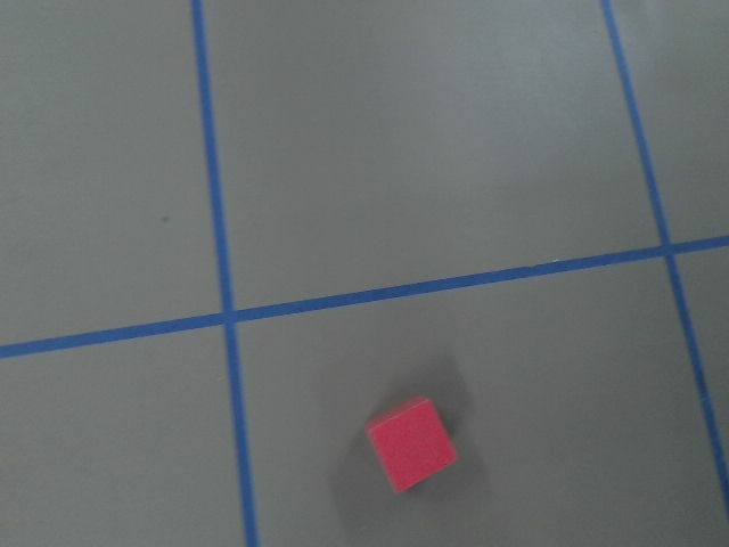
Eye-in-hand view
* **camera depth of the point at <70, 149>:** 0.454 m
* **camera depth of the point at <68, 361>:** 0.425 m
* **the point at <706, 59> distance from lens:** 0.533 m
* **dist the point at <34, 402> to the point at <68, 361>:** 0.040 m
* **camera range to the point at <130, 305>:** 0.437 m
